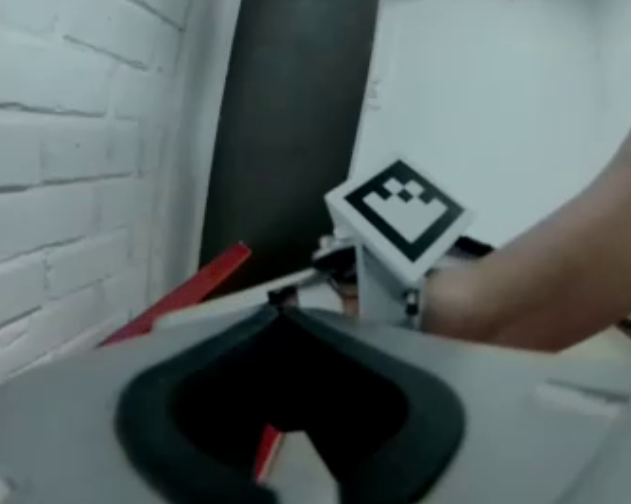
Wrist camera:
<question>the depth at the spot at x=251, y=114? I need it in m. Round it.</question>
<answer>That's 0.35 metres.</answer>
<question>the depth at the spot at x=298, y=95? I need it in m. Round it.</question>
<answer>That's 0.34 metres.</answer>
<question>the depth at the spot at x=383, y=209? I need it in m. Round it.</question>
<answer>That's 0.16 metres.</answer>
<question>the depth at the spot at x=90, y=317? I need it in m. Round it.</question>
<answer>That's 0.28 metres.</answer>
